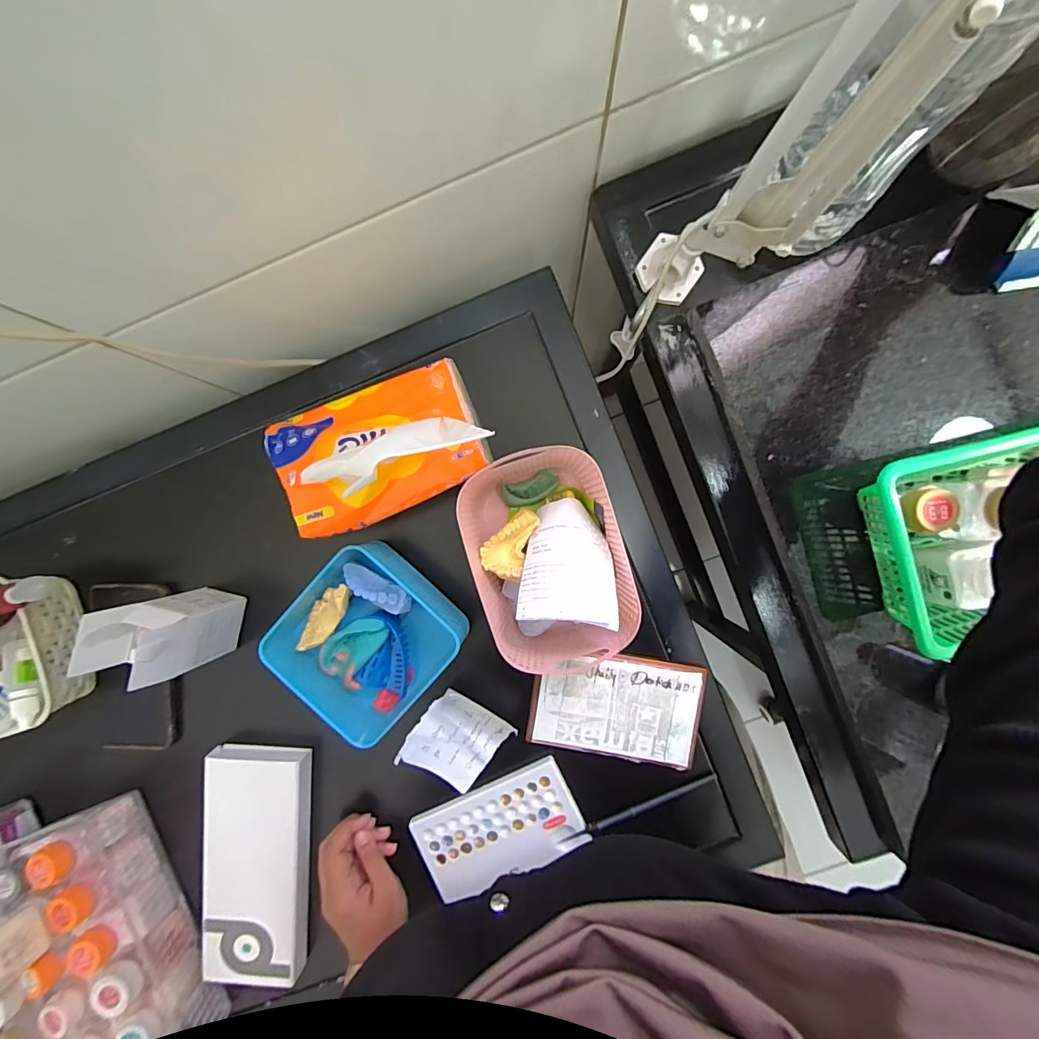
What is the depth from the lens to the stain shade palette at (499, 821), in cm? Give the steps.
Opposite edges: (425, 865), (573, 797)
Actual size across the view ~ 15.7 cm
Size in the image = sqrt((573 - 425)**2 + (865 - 797)**2) = 163 px
Focal length ~ 460 px
Distance = focal length * actual size / size in the image = 460 * 15.7 / 163 = 44.3 cm
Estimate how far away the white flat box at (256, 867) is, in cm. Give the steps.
Opposite edges: (259, 744), (254, 988)
Actual size across the view ~ 23.4 cm
Size in the image = sqrt((259 - 254)**2 + (988 - 744)**2) = 244 px
Distance = focal length * actual size / size in the image = 460 * 23.4 / 244 = 44.1 cm
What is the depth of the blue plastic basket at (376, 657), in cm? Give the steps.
Opposite edges: (423, 575), (305, 706)
Actual size across the view ~ 15.9 cm
Size in the image = sqrt((423 - 305)**2 + (706 - 575)**2) = 176 px
Distance = focal length * actual size / size in the image = 460 * 15.9 / 176 = 41.6 cm
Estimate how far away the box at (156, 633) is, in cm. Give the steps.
Opposite edges: (69, 659), (243, 622)
Actual size across the view ~ 15.5 cm
Size in the image = sqrt((243 - 69)**2 + (659 - 622)**2) = 178 px
Distance = focal length * actual size / size in the image = 460 * 15.5 / 178 = 40.1 cm
